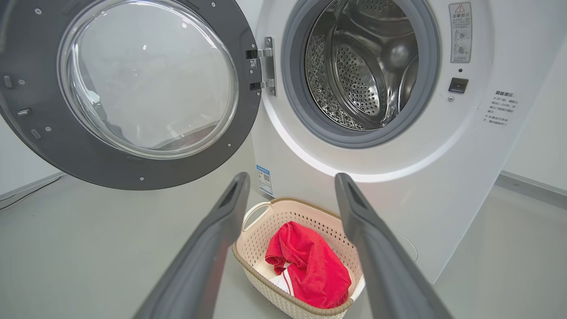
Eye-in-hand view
Prompt: Which is the more faraway one, the point at x=408, y=62 or the point at x=283, y=54?
Response: The point at x=408, y=62

Prompt: Judging by depth only, is the point at x=240, y=185 nearer to the viewer than the point at x=472, y=263? Reply YES or NO.
Response: YES

Prompt: How far is the point at x=211, y=11 from where the picture was taken?
Response: 40.1 cm

Prompt: Which is further into the scene, the point at x=478, y=270 or the point at x=281, y=22?
Response: The point at x=478, y=270

